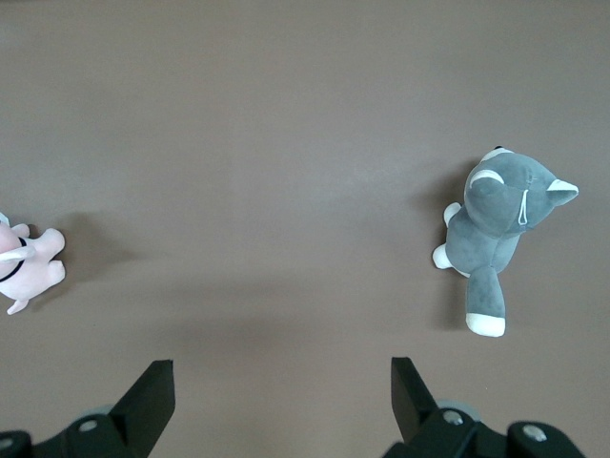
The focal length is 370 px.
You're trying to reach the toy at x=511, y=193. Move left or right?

Right.

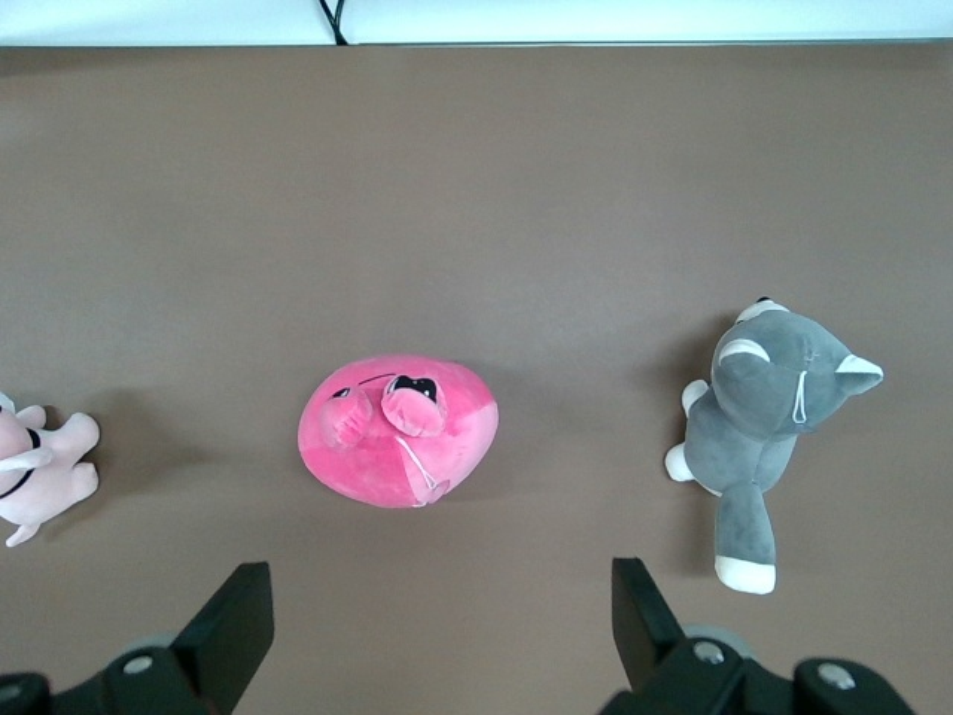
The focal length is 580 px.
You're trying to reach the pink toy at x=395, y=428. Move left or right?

Left.

